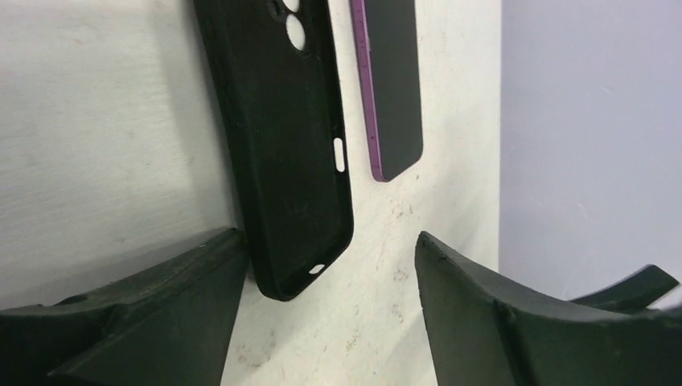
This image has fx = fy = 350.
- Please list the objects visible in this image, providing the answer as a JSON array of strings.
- ["phone case", "smartphone", "gripper fingers", "light-coloured surface"]
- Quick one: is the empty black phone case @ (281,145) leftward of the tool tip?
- Yep
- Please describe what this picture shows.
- The picture shows two dark gripper fingers positioned near an empty phone case, with a smartphone lying beside it on a light-coloured surface.
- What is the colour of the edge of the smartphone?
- Purple
